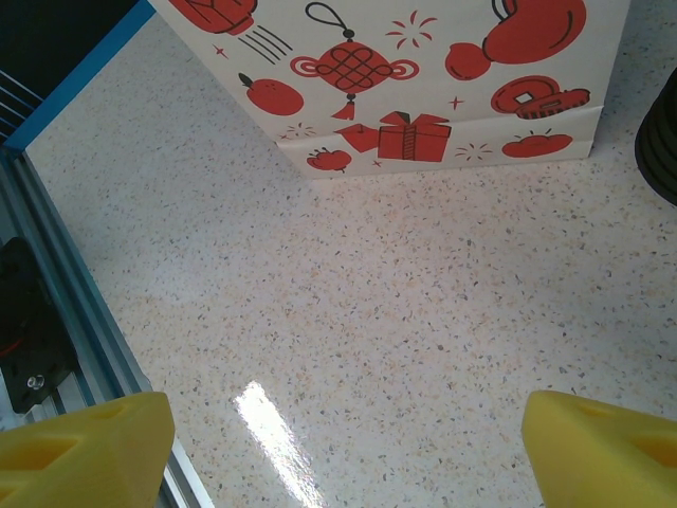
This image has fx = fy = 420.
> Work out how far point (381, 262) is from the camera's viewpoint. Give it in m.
Roughly 0.303 meters.
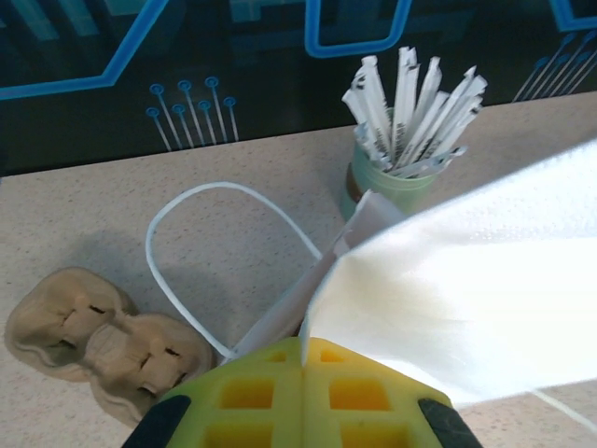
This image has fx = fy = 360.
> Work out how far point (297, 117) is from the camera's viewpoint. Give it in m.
Roughly 0.584 meters.
